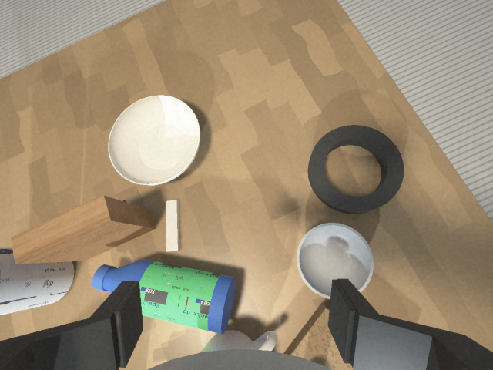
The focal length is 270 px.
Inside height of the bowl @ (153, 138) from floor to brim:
0.03 meters
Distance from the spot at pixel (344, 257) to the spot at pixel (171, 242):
0.22 meters
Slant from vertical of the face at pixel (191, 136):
57°
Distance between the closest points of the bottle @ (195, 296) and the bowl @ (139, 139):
0.09 meters
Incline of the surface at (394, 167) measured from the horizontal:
0°
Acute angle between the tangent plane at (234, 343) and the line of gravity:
0°
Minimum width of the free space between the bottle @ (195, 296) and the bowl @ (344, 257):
0.08 meters
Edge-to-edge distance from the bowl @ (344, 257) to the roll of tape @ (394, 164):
0.02 meters
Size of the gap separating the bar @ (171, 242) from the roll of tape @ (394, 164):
0.18 meters
